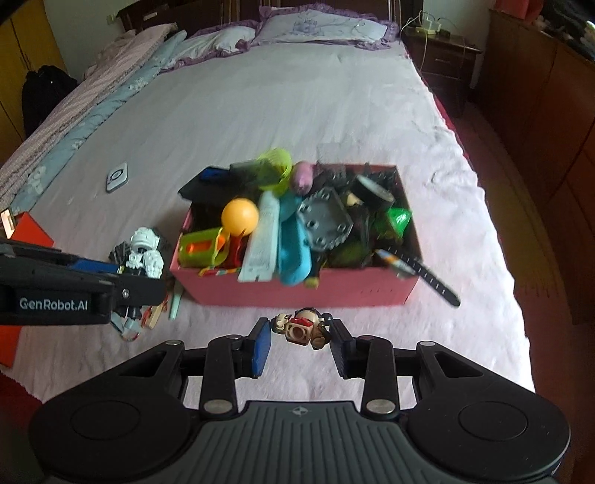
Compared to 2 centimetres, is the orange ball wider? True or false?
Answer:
true
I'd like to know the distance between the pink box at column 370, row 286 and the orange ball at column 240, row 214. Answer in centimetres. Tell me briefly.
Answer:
About 15.8 centimetres.
